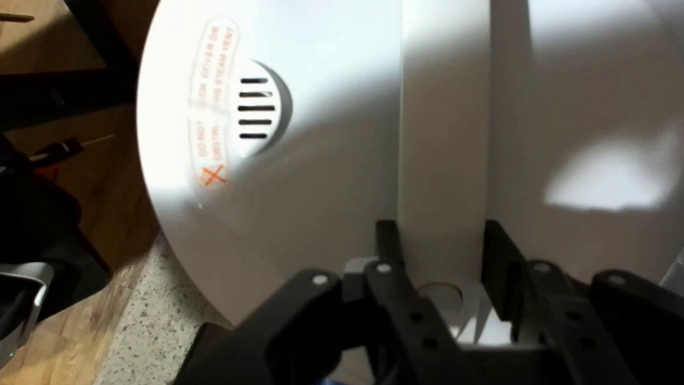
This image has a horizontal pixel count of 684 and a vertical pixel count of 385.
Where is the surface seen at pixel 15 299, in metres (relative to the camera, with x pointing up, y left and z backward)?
(-0.137, 0.418, -0.569)

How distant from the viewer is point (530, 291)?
0.11 metres

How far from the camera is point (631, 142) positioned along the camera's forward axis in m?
0.18

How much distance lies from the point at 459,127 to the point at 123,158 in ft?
4.54

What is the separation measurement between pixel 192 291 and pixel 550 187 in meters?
0.46

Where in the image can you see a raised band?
[443, 135]

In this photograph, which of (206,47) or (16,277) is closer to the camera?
(206,47)

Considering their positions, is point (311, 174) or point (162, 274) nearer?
point (311, 174)

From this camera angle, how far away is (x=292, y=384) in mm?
101

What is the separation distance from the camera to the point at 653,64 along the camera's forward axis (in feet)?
0.57

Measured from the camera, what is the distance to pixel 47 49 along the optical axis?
126.5 cm

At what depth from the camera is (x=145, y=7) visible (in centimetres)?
127.2

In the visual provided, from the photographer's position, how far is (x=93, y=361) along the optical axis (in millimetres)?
1546

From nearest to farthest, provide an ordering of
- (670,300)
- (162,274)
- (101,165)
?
(670,300), (162,274), (101,165)

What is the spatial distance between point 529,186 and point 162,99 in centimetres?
16.1

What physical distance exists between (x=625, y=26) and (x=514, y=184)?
7.6 cm

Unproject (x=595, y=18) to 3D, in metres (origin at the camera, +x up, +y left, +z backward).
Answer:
(0.070, -0.101, -0.171)

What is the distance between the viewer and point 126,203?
1.38m
